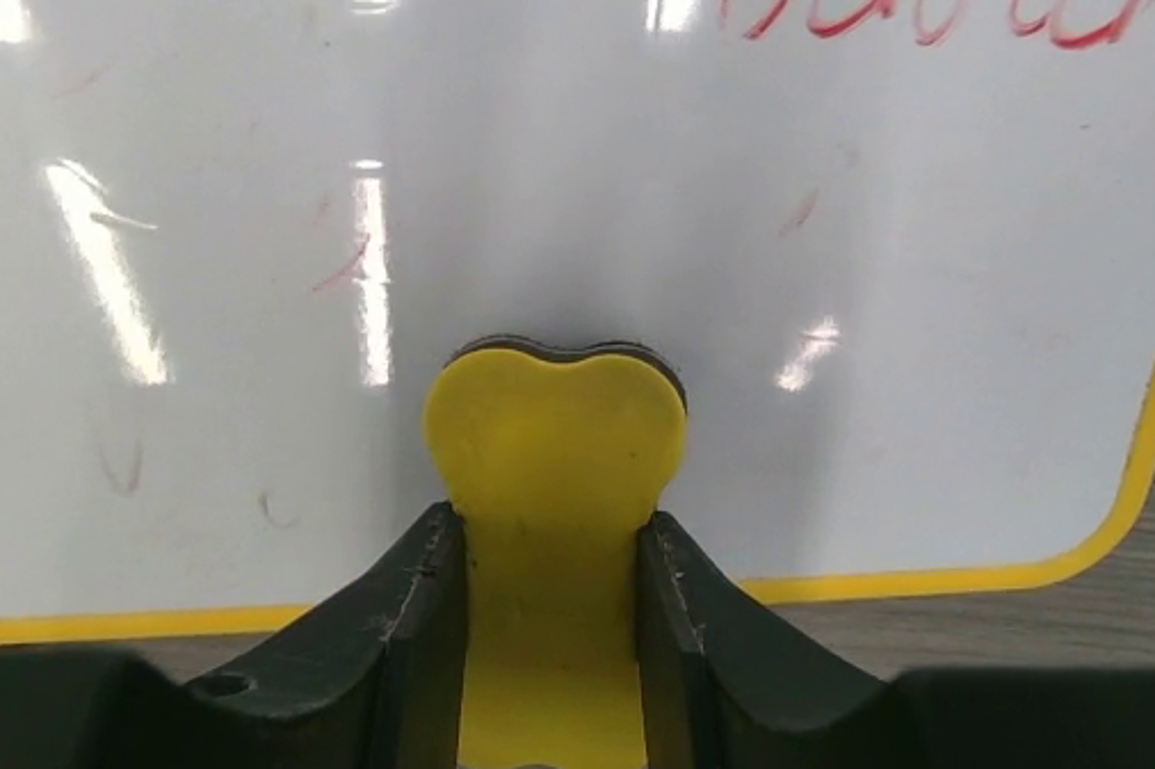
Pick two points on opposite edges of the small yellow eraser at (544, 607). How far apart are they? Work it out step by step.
Actual size ~ 6.5 cm
Opposite edges: (535, 764), (561, 350)
Size in pixels = sqrt((561 - 535)**2 + (764 - 350)**2) = 415 px
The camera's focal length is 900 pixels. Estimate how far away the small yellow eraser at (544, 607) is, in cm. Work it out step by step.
Distance from the camera = focal length * actual size / size in pixels = 900 * 6.5 / 415 = 14.1 cm
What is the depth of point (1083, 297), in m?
0.17
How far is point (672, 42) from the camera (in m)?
0.14
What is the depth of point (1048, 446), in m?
0.18
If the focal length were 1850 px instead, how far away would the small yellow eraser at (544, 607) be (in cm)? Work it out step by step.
Distance from the camera = focal length * actual size / size in pixels = 1850 * 6.5 / 415 = 29.0 cm
